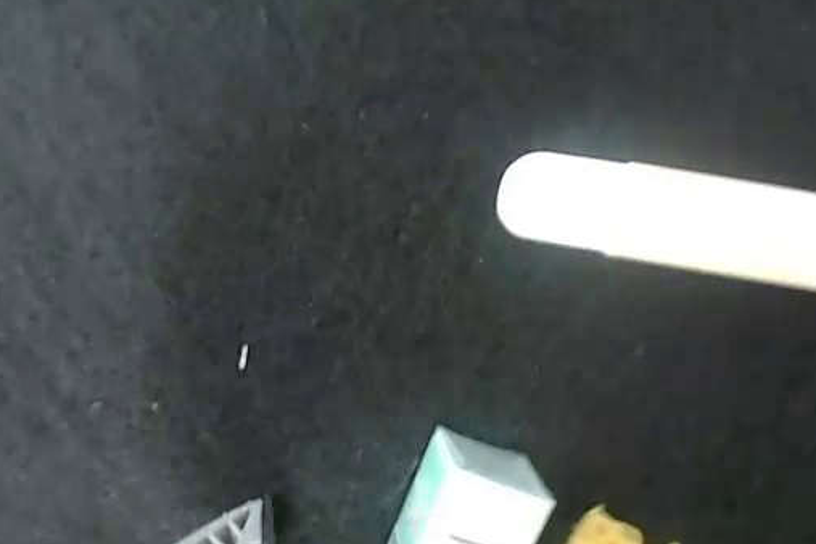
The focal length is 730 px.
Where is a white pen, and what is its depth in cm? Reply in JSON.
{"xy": [680, 221], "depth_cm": 10.7}
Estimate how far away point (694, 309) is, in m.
0.112
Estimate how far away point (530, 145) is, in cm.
10.6
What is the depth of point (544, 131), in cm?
10.5
